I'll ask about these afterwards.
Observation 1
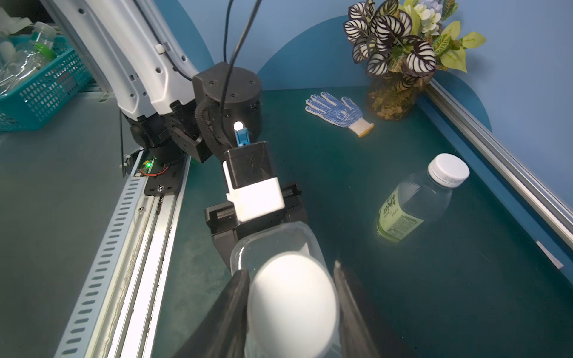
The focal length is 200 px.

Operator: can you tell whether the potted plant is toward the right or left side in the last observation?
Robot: Right.
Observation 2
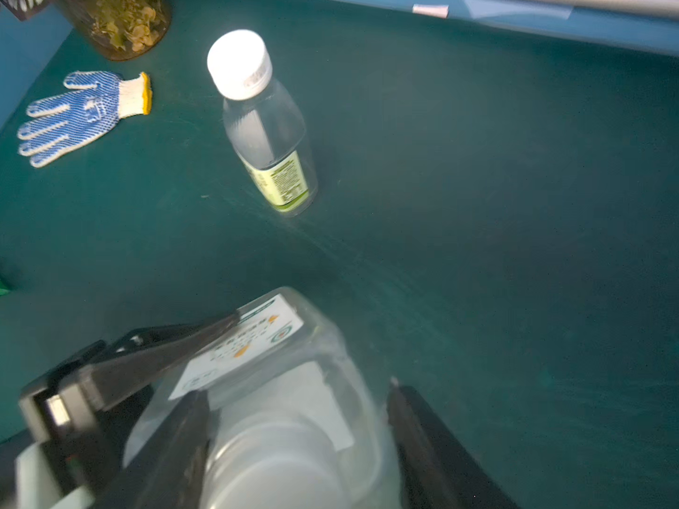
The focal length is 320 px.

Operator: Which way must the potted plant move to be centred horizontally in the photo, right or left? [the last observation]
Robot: Right.
